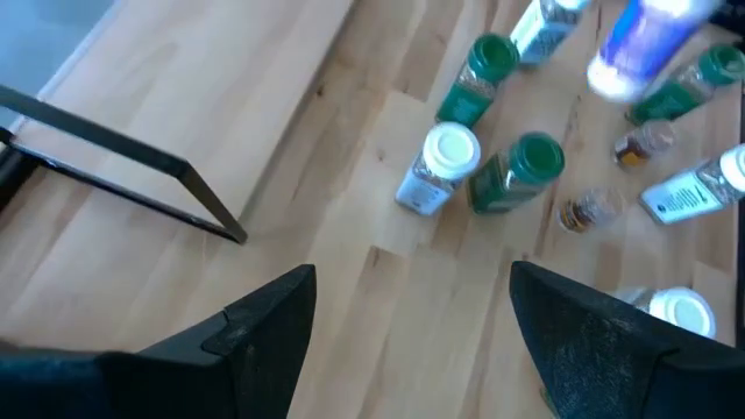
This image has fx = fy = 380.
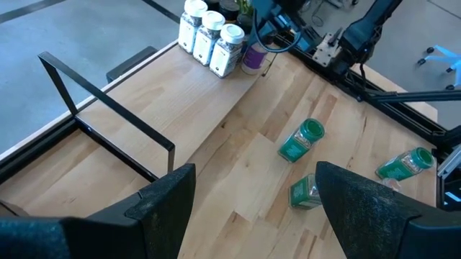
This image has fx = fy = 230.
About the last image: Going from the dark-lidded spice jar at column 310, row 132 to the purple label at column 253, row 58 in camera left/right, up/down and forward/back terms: 9.5 cm to the left, 16.3 cm up and 8.7 cm forward.
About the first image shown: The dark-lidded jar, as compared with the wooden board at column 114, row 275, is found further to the right in the image.
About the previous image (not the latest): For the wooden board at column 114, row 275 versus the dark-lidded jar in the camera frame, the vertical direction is down.
